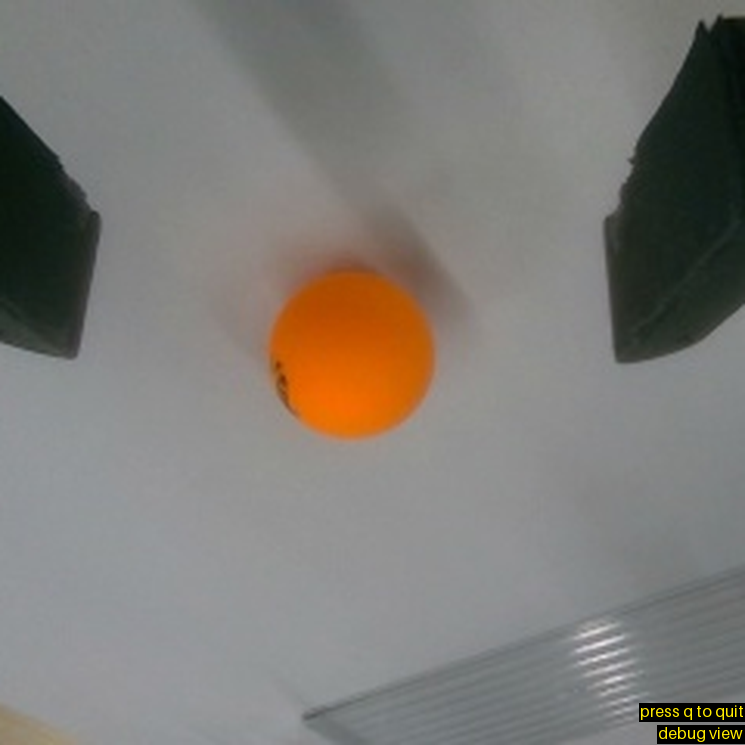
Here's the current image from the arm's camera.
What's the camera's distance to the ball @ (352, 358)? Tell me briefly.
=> 6.0 inches.
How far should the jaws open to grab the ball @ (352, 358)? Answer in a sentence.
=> It's about 1.5 inches across.
